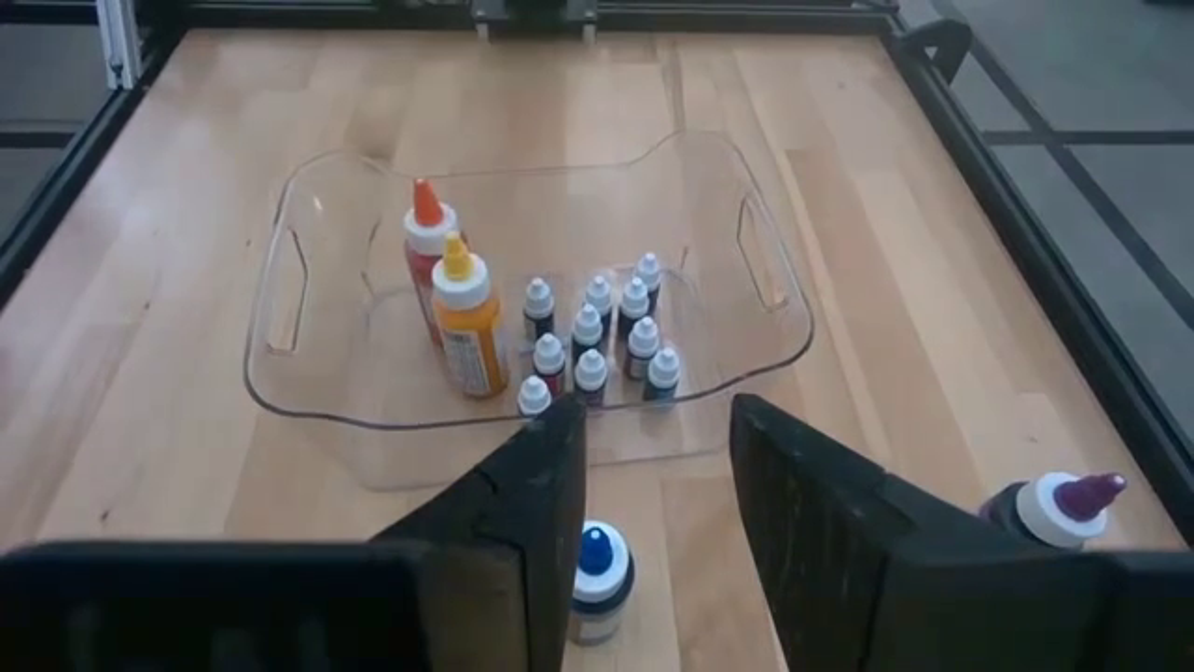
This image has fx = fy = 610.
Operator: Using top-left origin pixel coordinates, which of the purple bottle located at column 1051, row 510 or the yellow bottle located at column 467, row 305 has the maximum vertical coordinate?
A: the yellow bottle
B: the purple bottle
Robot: B
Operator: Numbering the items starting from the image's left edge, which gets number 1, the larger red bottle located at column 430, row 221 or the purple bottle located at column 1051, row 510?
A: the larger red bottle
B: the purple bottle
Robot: A
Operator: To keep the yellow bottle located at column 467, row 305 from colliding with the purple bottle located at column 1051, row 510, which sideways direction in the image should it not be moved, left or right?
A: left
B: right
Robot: B
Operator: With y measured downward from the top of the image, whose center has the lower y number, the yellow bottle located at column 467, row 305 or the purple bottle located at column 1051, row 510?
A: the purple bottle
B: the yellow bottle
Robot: B
